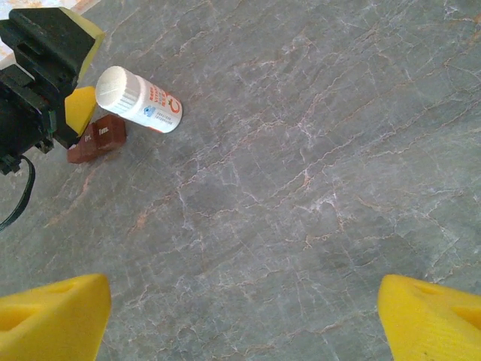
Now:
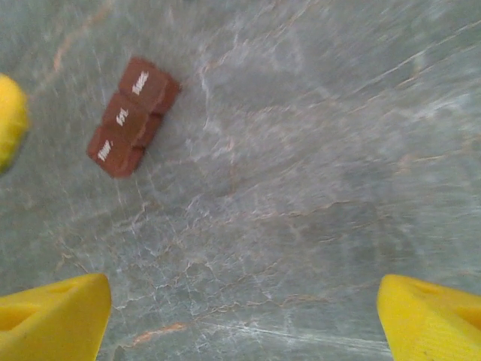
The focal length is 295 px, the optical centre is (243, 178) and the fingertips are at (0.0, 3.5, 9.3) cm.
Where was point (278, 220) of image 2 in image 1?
[235, 289]
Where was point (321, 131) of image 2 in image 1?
[255, 224]
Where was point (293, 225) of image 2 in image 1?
[245, 291]
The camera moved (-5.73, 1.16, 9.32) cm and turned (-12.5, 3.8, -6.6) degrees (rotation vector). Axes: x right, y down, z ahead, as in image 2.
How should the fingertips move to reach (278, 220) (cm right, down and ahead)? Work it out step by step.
Match in image 1: (235, 289)
Lens distortion: small
With the camera's turn undone = (235, 289) rotated by (12.5, -3.8, 6.6) degrees = (208, 218)
Disparity in x = 208 - 278 = -70 px
Pixels from centre = 208 - 243 = -35 px
Depth = (focal length × move right - pixels from centre × move ahead) / disparity = (295 × (-5.73) - (-35) × 9.32) / (-70) = (-1690.35 - (-326.2)) / (-70) = -1364.15 / (-70) = 19.5 cm
Right of the camera = (x - centre x) × depth / focal length = (278 - 243) × 19.5 / 295 = 2.3 cm
Down from the camera = (y - centre y) × depth / focal length = (220 - 178) × 19.5 / 295 = 2.8 cm
Offset = (right, down, depth) - fingertips = (2.3, 2.8, 19.5) - (0.0, 3.5, 9.3) = (2.3, -0.7, 10.2) cm
Between the fingers? no
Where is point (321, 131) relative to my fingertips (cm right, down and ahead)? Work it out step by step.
Match in image 1: (255, 224)
Lens distortion: small
With the camera's turn undone = (255, 224) rotated by (12.5, -3.8, 6.6) degrees = (234, 159)
Disparity in x = 234 - 321 = -87 px
Pixels from centre = 234 - 243 = -9 px
Depth = (focal length × move right - pixels from centre × move ahead) / disparity = (295 × (-5.73) - (-9) × 9.32) / (-87) = (-1690.35 - (-83.88)) / (-87) = -1606.47 / (-87) = 18.5 cm
Right of the camera = (x - centre x) × depth / focal length = (321 - 243) × 18.5 / 295 = 4.9 cm
Down from the camera = (y - centre y) × depth / focal length = (131 - 178) × 18.5 / 295 = -2.9 cm
Offset = (right, down, depth) - fingertips = (4.9, -2.9, 18.5) - (0.0, 3.5, 9.3) = (4.9, -6.4, 9.2) cm
Between the fingers? no
